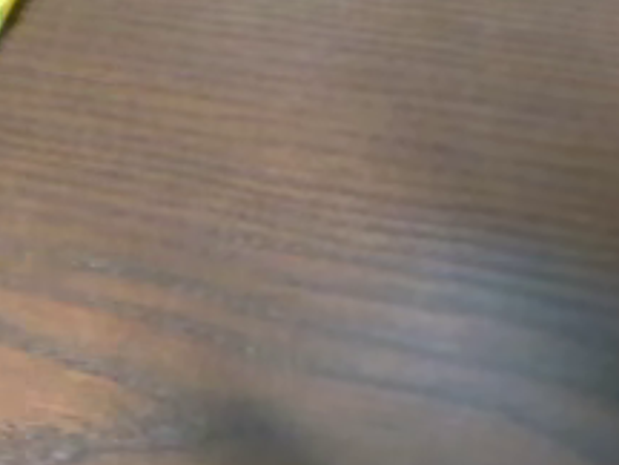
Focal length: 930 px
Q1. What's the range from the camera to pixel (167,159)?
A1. around 9.0 in

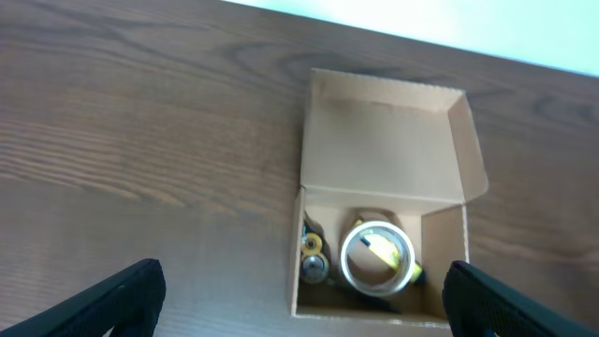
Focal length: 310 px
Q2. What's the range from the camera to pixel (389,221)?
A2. around 17.1 in

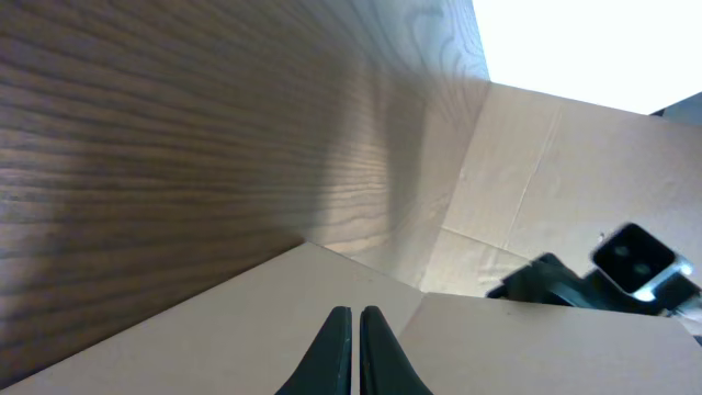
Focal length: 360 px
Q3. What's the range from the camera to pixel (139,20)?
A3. around 4.6 in

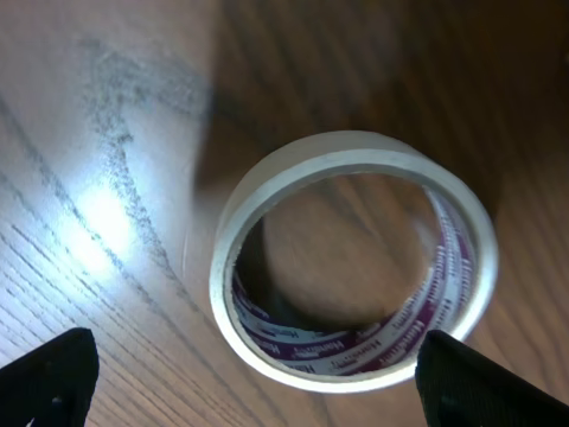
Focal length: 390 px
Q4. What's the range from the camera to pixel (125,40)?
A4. around 4.3 in

